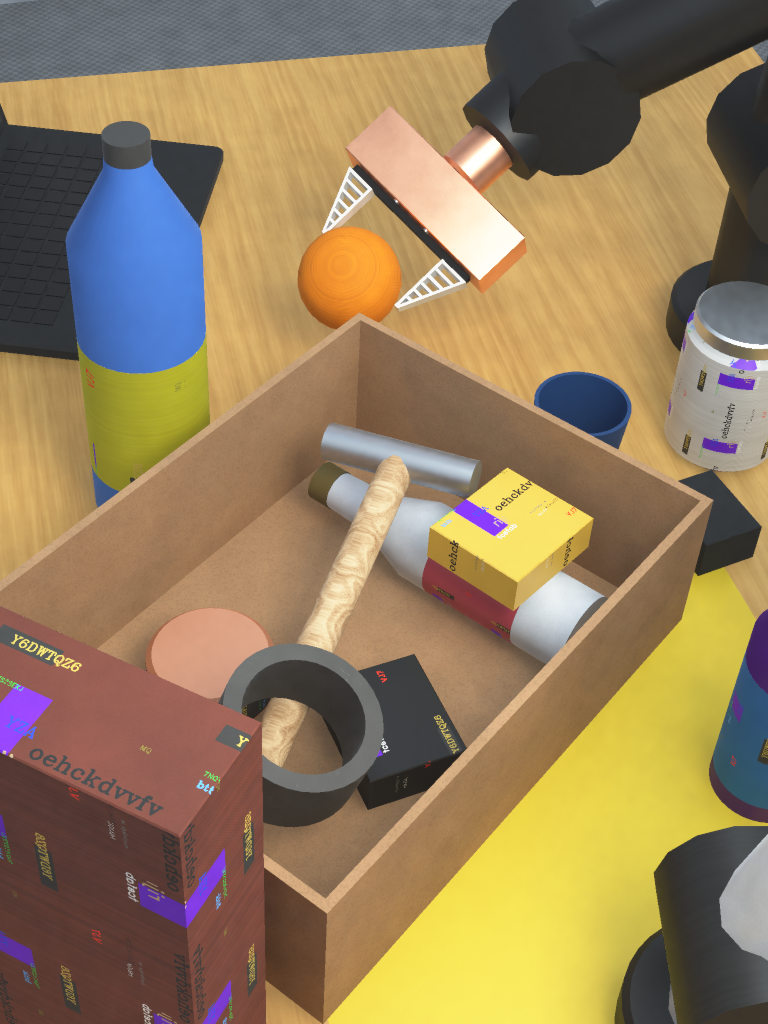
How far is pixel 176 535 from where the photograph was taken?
111.3 centimetres

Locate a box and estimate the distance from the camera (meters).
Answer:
(509, 538), 1.067 meters

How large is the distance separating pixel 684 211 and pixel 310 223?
1.152 feet

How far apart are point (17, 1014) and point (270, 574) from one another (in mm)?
383

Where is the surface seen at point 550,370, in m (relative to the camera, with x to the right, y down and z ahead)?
(0.138, -0.117, 1.334)

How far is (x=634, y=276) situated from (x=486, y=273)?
240 millimetres

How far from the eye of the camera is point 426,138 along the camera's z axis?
5.165ft

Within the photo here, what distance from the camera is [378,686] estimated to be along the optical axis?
3.436 feet

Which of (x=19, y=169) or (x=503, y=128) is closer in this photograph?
(x=503, y=128)

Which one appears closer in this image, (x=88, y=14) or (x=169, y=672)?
(x=169, y=672)

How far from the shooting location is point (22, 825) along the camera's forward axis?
715 millimetres

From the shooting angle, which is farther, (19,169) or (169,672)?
(19,169)

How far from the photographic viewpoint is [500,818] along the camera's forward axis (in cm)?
101.1

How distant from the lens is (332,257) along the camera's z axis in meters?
1.23

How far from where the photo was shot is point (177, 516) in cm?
110.2

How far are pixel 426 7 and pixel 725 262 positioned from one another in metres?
2.42

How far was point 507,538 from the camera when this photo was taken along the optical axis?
1.07 m

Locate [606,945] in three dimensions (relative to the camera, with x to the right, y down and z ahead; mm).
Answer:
(133, 259, 960)
